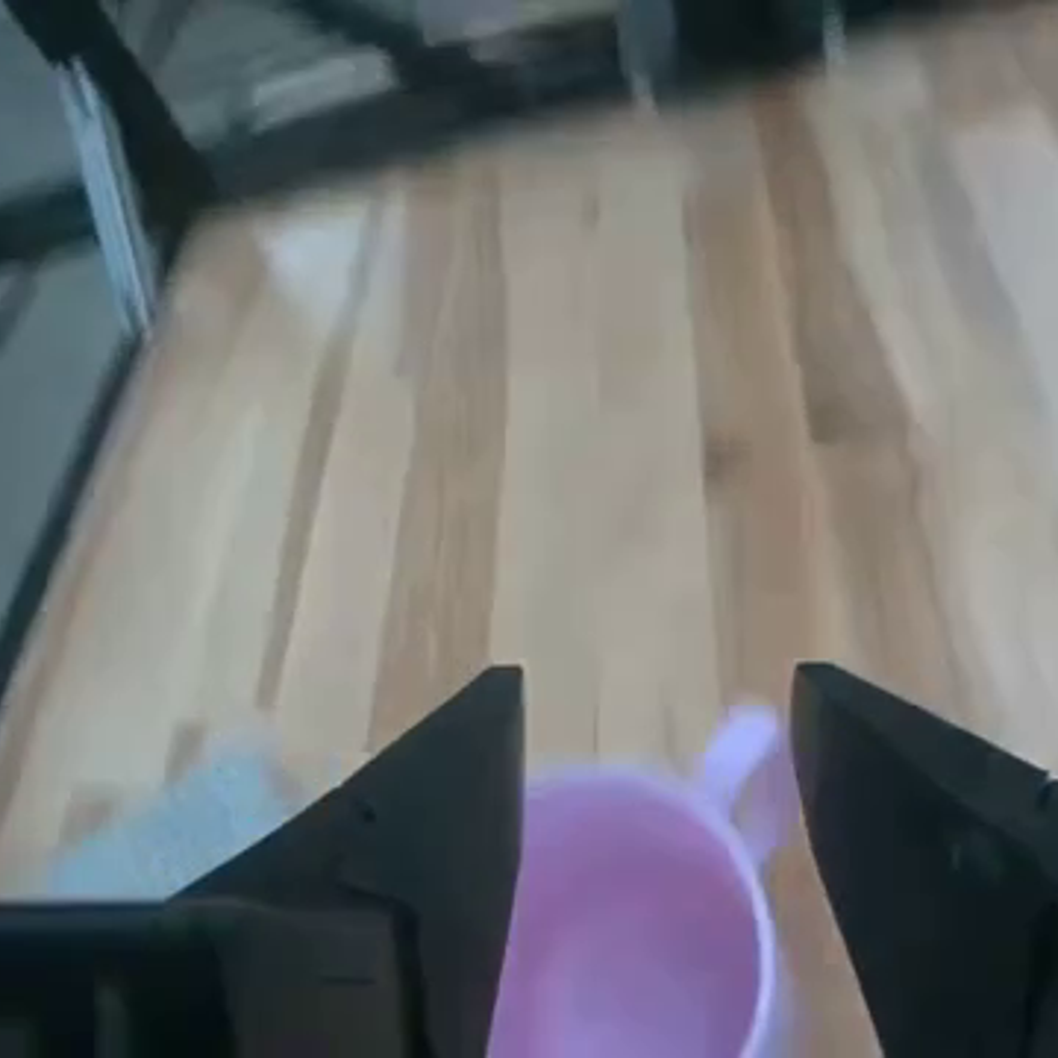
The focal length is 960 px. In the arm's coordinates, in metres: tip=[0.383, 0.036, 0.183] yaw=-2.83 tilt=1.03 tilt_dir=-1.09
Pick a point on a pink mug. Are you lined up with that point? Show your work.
Pink mug: pixel (636, 912)
Going straight down, the gripper lands at: (799, 1025)
Offset right in the image: about -0.040 m
Offset up in the image: about 0.026 m
Image right, in the arm's axes = (cos(yaw), sin(yaw)) = (cos(-2.83), sin(-2.83)) = (-0.952, -0.307)
Image up, in the arm's axes = (-sin(yaw), cos(yaw)) = (0.307, -0.952)
Move = offset right * image right + offset up * image up = -0.040 * (-0.952, -0.307) + 0.026 * (0.307, -0.952) = (0.046, -0.012) m
New position = tip + move = (0.383, 0.036) + (0.046, -0.012) = (0.429, 0.024) m
Distance to move = sqrt(0.046^2 + (-0.012)^2) = 0.048 m
Lined up (within 0.02 m)? 0.048 >= 0.02, so no
